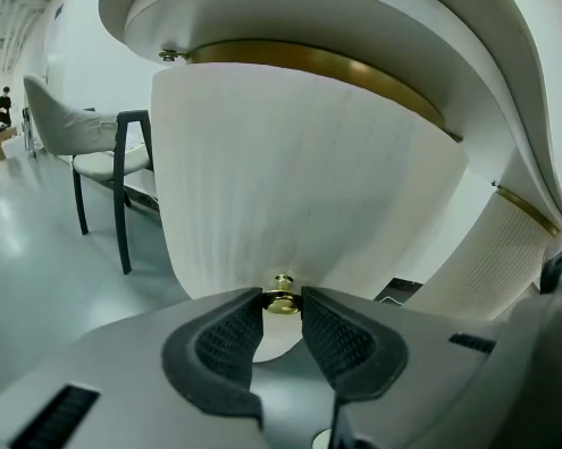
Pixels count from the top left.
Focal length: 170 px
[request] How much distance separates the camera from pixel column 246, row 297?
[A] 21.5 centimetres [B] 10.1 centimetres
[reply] [B] 10.1 centimetres
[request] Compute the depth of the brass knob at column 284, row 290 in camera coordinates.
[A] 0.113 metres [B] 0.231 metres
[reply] [A] 0.113 metres
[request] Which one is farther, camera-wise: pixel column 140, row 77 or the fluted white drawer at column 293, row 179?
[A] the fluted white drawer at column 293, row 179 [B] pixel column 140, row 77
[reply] [B] pixel column 140, row 77
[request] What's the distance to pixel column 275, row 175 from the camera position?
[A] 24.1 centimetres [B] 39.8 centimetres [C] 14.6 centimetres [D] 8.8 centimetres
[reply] [D] 8.8 centimetres
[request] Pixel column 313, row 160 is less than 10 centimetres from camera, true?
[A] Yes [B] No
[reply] [A] Yes
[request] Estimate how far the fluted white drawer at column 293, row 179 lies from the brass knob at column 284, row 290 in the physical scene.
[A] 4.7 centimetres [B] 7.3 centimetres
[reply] [B] 7.3 centimetres
